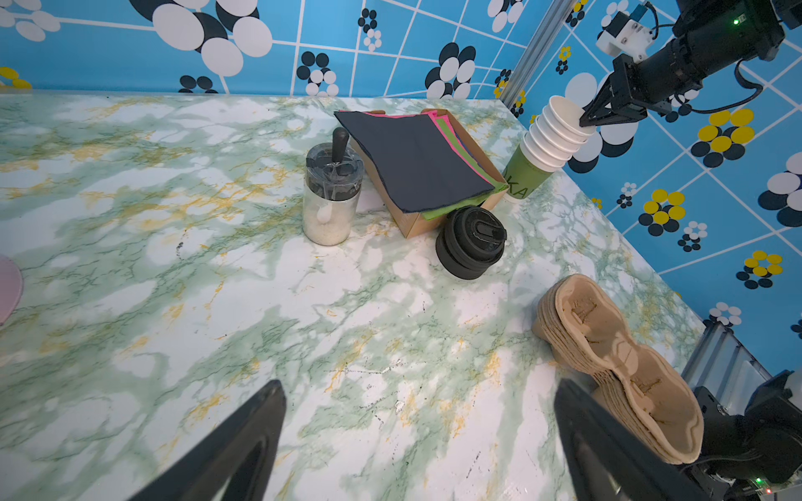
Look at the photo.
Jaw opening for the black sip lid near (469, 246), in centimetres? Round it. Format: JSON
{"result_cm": 10}
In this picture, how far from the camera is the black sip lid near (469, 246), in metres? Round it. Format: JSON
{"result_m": 0.38}
